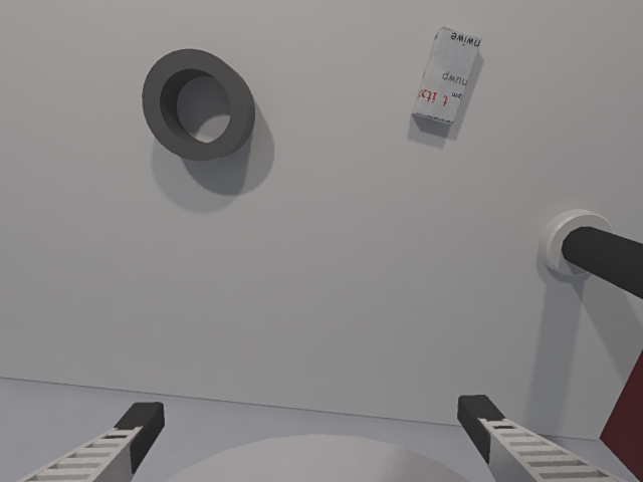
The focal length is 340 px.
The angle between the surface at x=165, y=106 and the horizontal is 89 deg.
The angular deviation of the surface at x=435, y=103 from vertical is 90 deg.
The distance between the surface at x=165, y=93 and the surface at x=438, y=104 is 30.9cm.
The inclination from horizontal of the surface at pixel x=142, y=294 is 0 deg.
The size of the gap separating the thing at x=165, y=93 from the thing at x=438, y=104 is 19.1cm.
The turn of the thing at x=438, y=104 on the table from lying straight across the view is 76 deg.
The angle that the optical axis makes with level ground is 73 deg.
